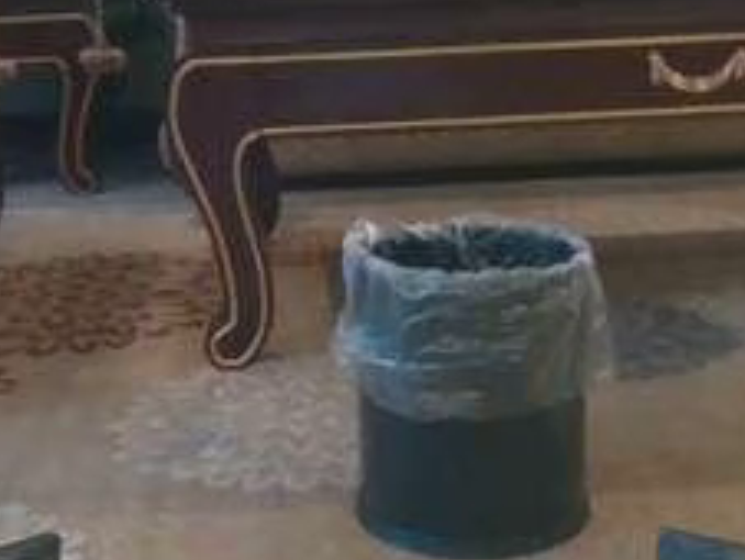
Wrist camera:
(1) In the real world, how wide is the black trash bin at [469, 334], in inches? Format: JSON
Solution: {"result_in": 7.9}
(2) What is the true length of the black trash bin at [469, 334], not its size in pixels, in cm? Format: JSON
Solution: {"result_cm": 32.3}
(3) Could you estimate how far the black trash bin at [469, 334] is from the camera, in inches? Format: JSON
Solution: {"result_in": 44.3}
